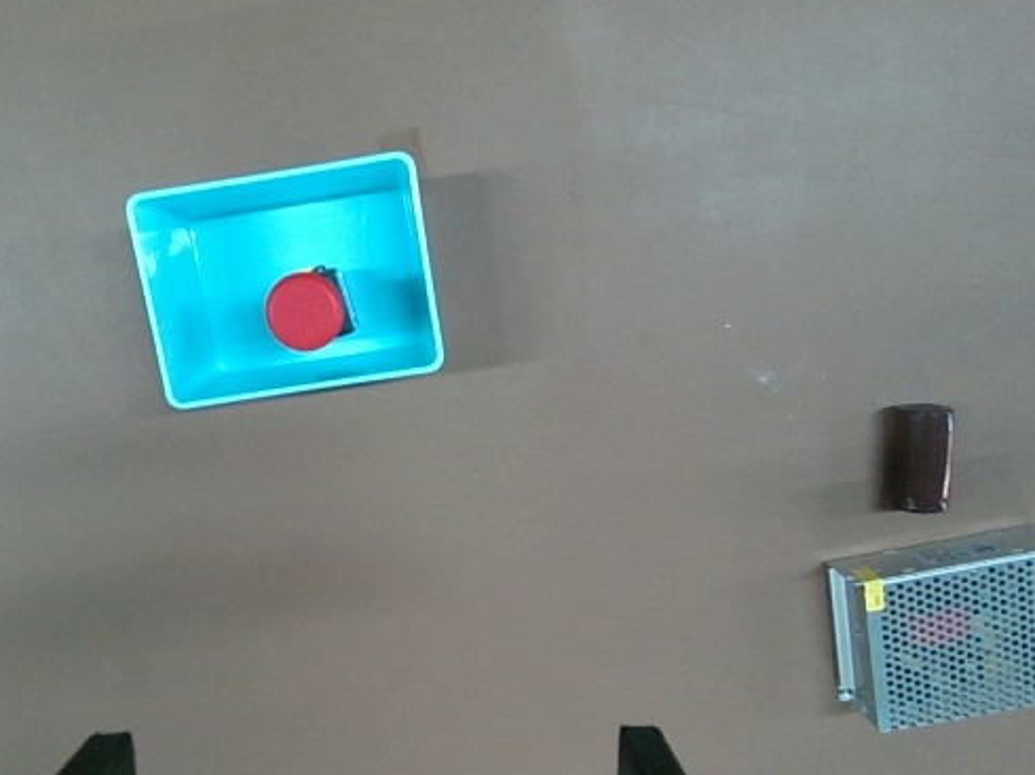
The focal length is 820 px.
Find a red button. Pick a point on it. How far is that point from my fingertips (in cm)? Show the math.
Where the fingertips would meet: at (381, 749), depth: about 16.4 cm
Red button: at (307, 309), depth: about 40.1 cm
Forward = object depth - fingertip depth = 40.1 - 16.4 = 23.7 cm
Right of the fingertips: about -5.1 cm
Down from the fingertips: about -12.6 cm
Total distance = sqrt(forward^2 + right^2 + down^2) = sqrt(23.7^2 + (-5.1)^2 + (-12.6)^2) = 27.3 cm
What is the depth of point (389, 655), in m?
0.524
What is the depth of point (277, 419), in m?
0.494
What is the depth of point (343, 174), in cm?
41.3
